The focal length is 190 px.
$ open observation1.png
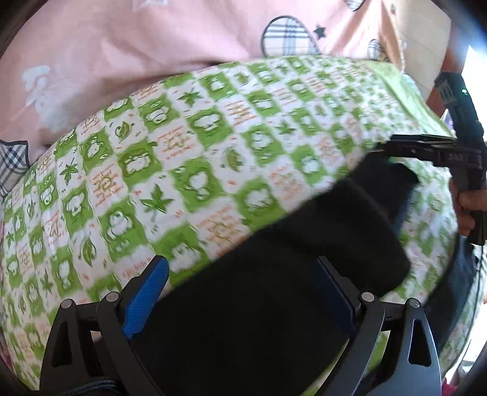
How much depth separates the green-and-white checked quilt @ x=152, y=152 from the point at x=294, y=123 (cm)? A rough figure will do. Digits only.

5

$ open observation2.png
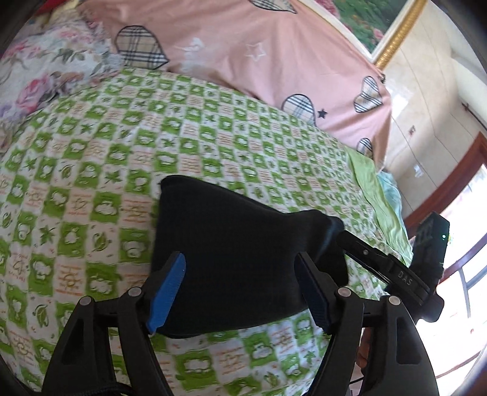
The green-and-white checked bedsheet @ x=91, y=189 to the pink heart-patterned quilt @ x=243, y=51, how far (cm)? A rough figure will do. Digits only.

48

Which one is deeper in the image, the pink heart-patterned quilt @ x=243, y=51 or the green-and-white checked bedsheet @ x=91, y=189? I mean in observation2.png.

pink heart-patterned quilt

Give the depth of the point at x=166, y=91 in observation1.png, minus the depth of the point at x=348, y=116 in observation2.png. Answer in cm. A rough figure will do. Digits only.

-46

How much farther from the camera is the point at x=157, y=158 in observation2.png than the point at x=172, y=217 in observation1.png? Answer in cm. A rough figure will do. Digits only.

12

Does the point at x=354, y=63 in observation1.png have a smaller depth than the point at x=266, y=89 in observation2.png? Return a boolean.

True

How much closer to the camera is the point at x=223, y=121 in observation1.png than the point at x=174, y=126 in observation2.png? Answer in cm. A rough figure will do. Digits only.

14

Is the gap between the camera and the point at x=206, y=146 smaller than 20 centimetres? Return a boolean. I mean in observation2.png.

False

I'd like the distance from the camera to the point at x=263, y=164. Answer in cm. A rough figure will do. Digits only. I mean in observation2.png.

41

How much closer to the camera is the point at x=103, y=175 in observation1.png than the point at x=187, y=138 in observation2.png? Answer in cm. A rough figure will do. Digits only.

19

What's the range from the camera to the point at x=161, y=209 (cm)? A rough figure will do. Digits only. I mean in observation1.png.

15

